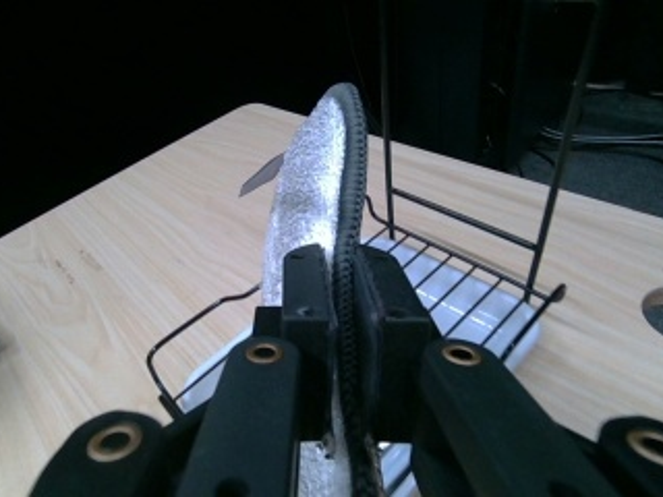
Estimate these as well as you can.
Q: Camera-to-pixel (423, 27) range?
A: 1270 millimeters
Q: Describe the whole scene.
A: Two black gripper jaws are pinching a flat, shiny silver item with a rounded top and dark stitched edging. Behind it, a black wire rack with a white tray sits on a light wood-grain table. The background is mostly dark, with some cables visible at the upper right.
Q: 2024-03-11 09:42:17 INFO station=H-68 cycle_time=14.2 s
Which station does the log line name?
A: The log line names station H-68.
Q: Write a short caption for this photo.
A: A black gripper holds a silvery, dark-edged object above a wire rack on a wooden table.
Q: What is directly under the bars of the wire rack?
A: A white tray
